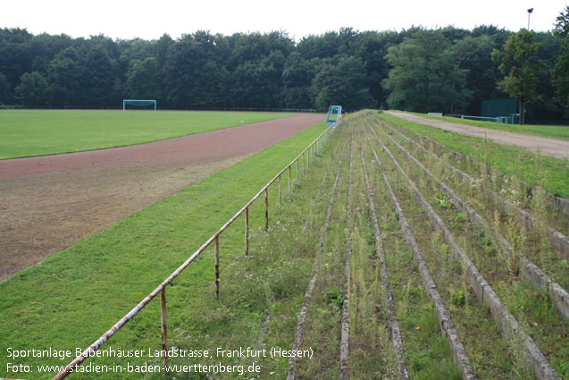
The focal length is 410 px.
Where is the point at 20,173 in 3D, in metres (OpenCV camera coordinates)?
(-9.86, -0.63, 15.34)

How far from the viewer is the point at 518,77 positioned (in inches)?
2040

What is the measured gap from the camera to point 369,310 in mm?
5277

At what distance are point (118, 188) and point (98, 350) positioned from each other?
358 inches

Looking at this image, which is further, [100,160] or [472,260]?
[100,160]

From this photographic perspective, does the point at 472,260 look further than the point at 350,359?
Yes

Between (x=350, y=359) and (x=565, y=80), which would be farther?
(x=565, y=80)

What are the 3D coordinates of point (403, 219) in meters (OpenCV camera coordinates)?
(2.54, 0.63, 8.75)

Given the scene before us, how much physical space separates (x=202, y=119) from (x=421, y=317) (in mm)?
50567

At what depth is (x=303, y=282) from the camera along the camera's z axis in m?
6.54

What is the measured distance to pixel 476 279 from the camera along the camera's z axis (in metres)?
5.41

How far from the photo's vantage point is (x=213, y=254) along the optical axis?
8.10 meters

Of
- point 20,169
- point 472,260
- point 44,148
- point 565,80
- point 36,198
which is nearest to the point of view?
point 472,260

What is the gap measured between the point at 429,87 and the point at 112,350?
71.5 metres

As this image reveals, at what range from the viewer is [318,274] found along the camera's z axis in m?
6.69

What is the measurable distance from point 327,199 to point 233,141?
1745cm

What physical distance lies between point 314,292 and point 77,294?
358 centimetres

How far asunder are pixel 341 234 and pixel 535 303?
442 centimetres

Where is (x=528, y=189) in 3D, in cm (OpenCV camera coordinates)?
(455, -2, 764)

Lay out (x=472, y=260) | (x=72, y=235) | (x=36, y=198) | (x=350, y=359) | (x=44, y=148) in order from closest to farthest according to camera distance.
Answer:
1. (x=350, y=359)
2. (x=472, y=260)
3. (x=72, y=235)
4. (x=36, y=198)
5. (x=44, y=148)

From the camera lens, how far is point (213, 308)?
19.2 ft

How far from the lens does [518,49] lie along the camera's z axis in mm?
50156

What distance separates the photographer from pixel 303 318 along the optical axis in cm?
535
